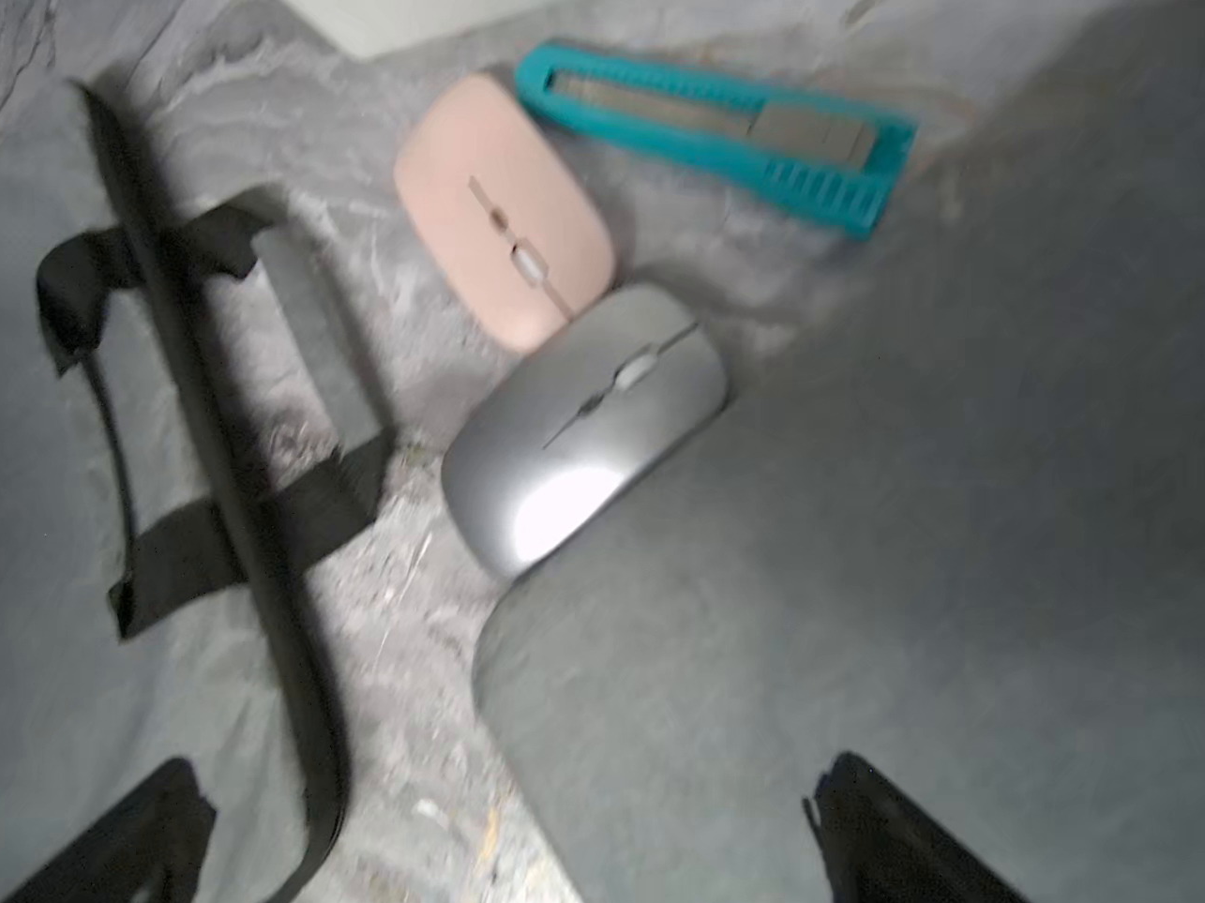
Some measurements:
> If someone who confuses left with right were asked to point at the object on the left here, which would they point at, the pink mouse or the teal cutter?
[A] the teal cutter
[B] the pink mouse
[A]
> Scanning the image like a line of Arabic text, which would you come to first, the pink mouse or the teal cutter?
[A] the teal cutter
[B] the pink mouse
[A]
